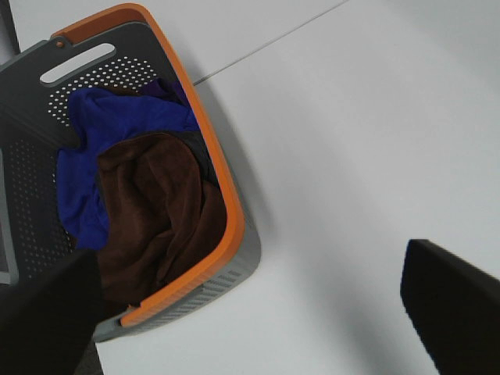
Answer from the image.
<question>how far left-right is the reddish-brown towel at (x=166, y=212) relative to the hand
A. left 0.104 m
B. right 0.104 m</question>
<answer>A</answer>
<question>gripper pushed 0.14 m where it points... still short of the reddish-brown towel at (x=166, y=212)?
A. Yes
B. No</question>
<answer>A</answer>
